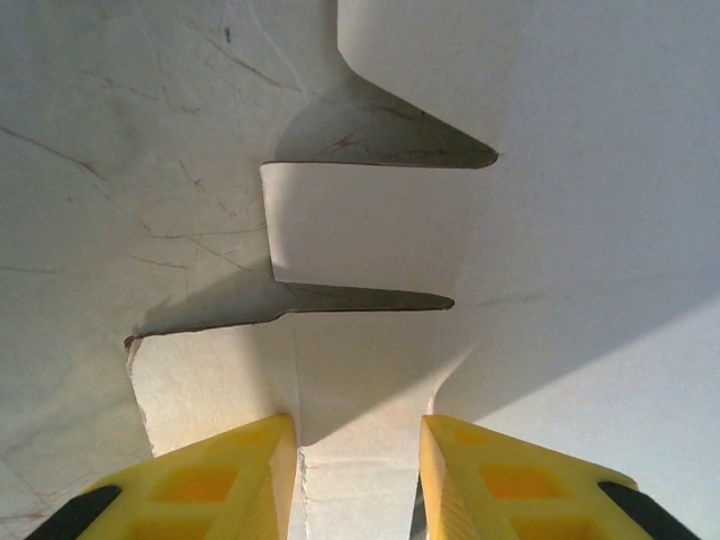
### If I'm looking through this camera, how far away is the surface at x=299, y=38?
approx. 6.5 centimetres

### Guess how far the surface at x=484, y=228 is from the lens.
approx. 8.4 centimetres

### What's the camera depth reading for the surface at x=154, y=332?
approx. 7.6 centimetres

